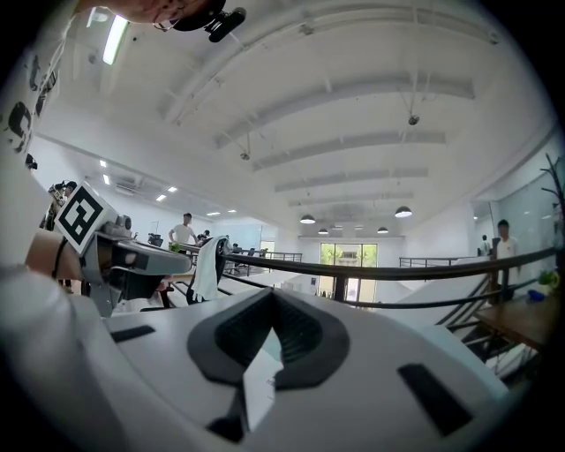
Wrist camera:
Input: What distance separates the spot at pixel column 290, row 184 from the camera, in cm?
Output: 495.4 cm, roughly.
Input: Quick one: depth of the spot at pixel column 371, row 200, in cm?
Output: It's roughly 477.7 cm from the lens.
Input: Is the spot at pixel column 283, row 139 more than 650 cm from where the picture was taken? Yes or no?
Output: no
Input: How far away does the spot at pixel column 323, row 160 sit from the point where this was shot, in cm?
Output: 353.9 cm.
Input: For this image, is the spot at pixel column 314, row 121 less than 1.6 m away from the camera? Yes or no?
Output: no
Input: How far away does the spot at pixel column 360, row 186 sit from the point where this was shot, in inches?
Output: Estimated at 169.5 in.
